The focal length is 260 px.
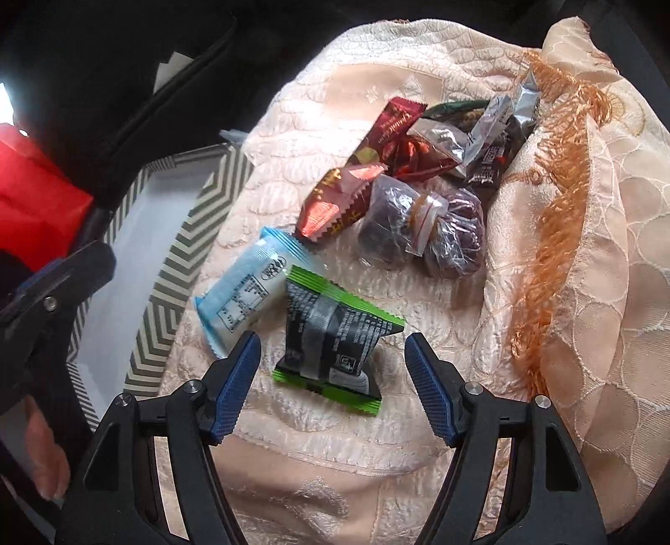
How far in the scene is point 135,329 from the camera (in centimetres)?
20.8

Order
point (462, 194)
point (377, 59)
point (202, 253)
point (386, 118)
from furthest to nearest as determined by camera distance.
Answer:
point (377, 59)
point (202, 253)
point (386, 118)
point (462, 194)

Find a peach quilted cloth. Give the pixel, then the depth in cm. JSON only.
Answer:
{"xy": [318, 445], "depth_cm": 11.6}

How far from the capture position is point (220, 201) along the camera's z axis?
195 millimetres

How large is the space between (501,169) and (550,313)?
0.103m

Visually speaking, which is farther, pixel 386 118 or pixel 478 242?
pixel 386 118

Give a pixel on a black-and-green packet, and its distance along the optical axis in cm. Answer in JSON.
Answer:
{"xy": [335, 336], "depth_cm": 11.0}

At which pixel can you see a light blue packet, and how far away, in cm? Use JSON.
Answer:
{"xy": [247, 294], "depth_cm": 14.0}

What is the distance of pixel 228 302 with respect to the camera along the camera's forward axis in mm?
141

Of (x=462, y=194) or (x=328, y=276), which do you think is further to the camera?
(x=328, y=276)

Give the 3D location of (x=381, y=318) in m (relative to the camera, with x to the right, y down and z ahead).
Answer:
(0.022, 0.020, 0.114)

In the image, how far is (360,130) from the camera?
0.726 ft

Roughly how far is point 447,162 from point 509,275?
8.7 centimetres

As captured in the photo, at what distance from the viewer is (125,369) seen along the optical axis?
0.641 feet

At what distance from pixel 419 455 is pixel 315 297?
9.4cm

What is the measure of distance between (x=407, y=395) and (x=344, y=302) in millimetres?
62

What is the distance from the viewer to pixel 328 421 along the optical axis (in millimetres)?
125

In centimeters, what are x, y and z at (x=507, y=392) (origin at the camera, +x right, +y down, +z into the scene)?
(10.0, 6.8, 11.0)

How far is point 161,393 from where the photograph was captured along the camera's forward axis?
162 millimetres

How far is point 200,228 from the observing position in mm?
183
